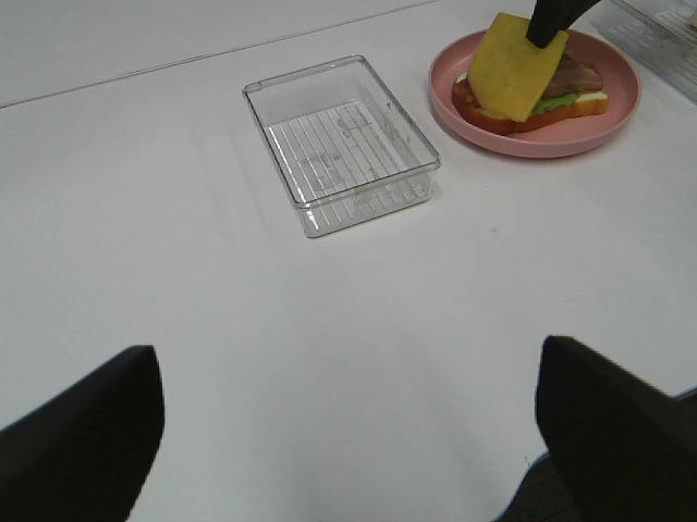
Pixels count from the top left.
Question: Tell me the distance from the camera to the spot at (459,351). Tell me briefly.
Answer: Close to 392 millimetres.

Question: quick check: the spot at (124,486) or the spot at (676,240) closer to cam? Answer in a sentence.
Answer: I'd say the spot at (124,486).

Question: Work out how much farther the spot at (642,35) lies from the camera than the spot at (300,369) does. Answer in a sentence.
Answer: The spot at (642,35) is farther by 210 millimetres.

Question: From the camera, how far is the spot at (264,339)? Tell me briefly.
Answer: Close to 408 millimetres.

